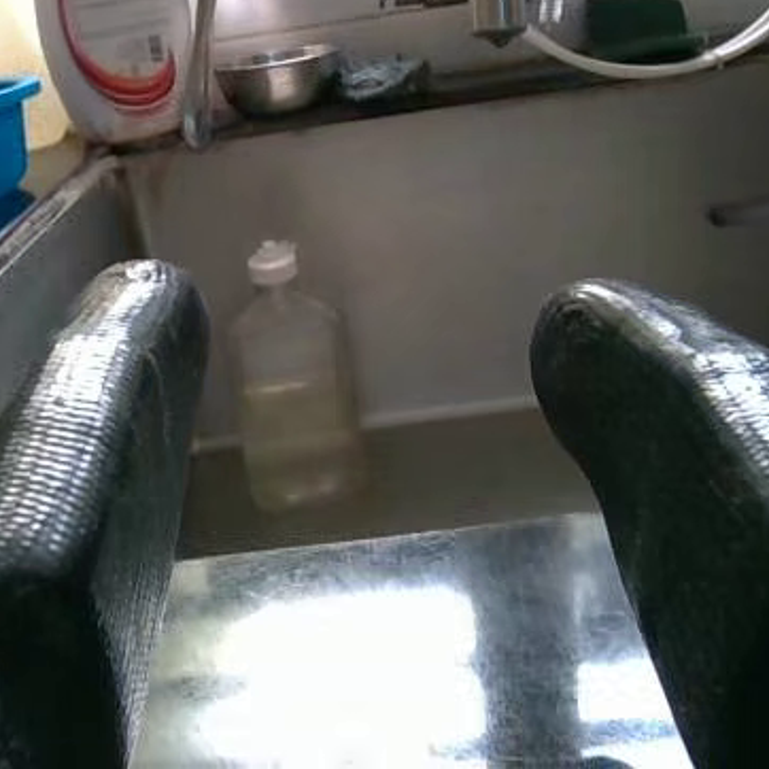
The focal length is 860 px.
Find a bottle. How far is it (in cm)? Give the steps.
Position in the image: (298, 413)
Endpoints: (269, 240), (311, 505)
Apparent span = √((311 - 269)² + (505 - 240)²) = 268 px
Physical span ≈ 17.1 cm
Depth = focal length × physical span / apparent span = 860 × 17.1 / 268 = 54.9 cm
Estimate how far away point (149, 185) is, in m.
0.55
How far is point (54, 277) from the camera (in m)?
0.41
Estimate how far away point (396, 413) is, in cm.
60.7
